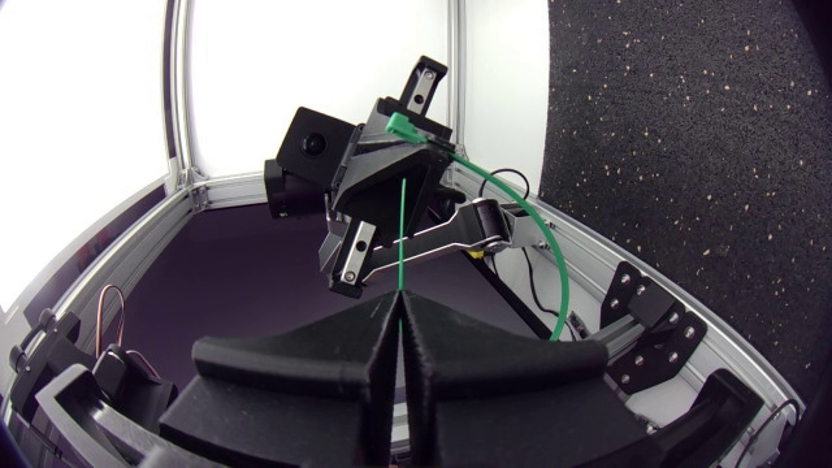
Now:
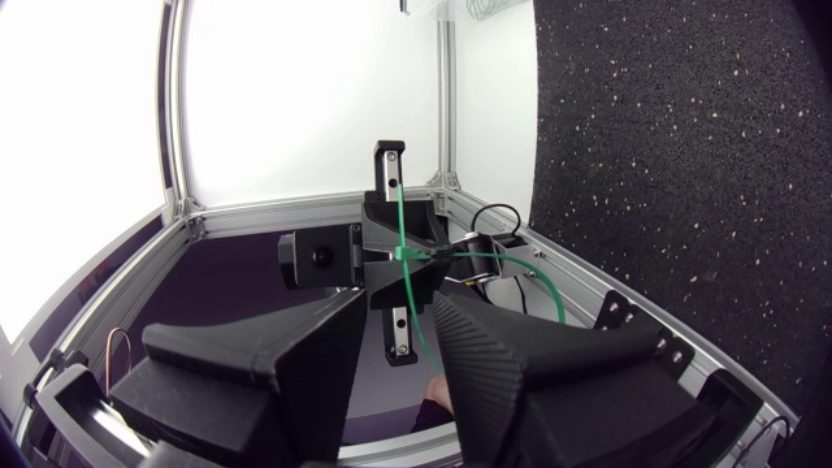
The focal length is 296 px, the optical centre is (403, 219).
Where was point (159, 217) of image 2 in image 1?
[161, 187]
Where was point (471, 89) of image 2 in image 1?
[481, 61]
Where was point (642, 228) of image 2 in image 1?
[655, 198]
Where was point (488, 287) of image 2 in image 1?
[496, 258]
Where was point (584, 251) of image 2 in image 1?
[595, 222]
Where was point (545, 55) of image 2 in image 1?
[557, 26]
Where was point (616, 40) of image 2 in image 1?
[629, 13]
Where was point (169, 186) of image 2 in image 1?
[173, 155]
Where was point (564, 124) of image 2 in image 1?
[576, 93]
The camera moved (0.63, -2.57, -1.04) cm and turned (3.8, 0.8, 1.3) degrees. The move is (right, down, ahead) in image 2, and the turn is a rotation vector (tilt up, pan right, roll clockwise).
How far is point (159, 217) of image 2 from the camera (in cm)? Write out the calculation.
Match in image 1: (161, 187)
Lens distortion: too large to triangulate
Depth by eye ≈ 55.2 cm
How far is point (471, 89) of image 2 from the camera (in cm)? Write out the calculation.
Match in image 1: (481, 61)
Lens distortion: too large to triangulate
Depth by eye ≈ 67.3 cm
